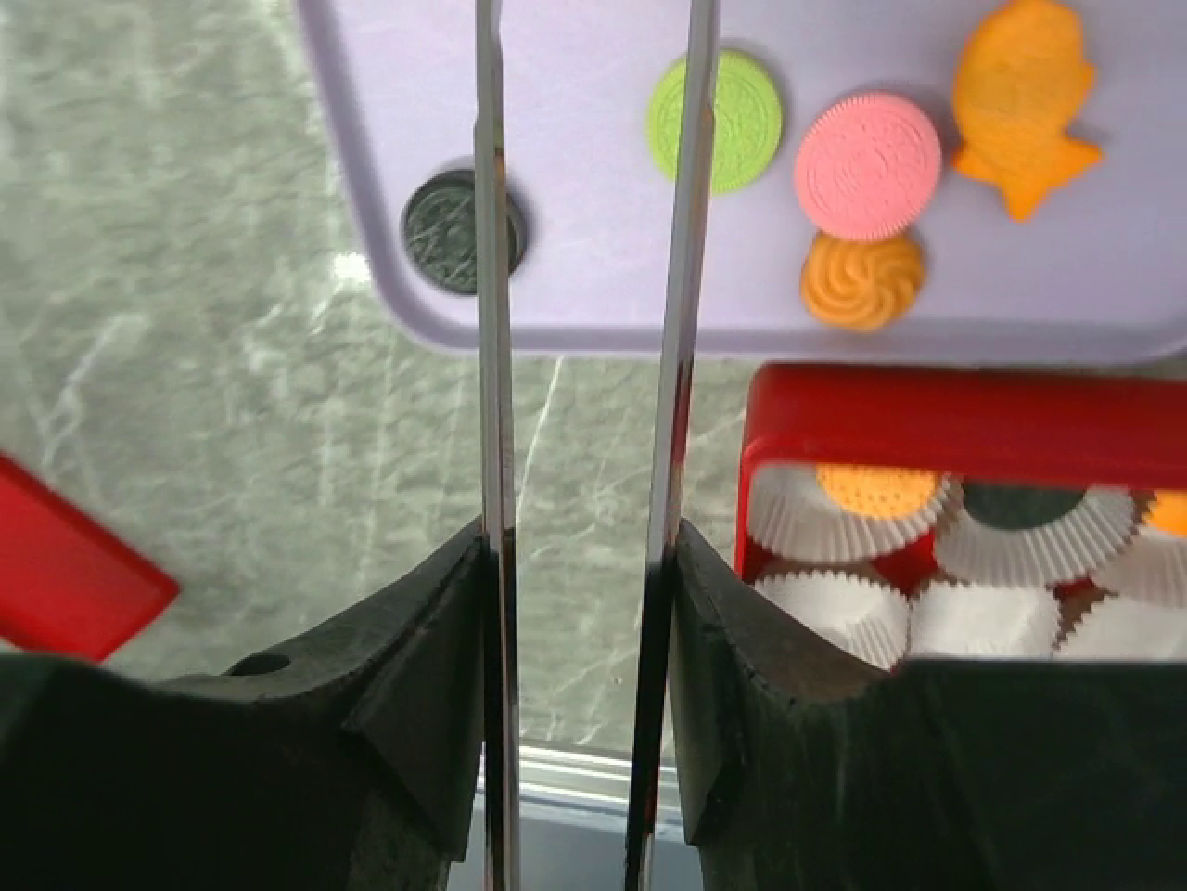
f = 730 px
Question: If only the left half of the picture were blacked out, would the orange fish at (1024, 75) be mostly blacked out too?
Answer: no

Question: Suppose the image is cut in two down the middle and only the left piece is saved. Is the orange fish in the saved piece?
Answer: no

